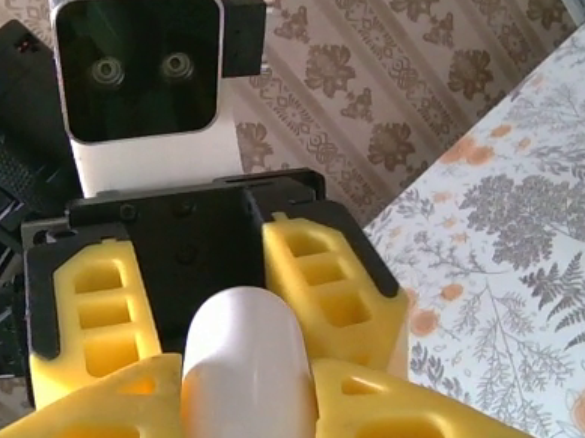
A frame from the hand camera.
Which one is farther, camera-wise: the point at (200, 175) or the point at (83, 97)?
The point at (200, 175)
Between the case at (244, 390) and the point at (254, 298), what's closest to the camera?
The case at (244, 390)
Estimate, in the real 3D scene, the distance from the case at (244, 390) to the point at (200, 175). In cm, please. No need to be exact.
11 cm
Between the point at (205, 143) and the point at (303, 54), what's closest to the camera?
The point at (205, 143)
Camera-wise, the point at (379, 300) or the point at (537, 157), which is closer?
The point at (379, 300)
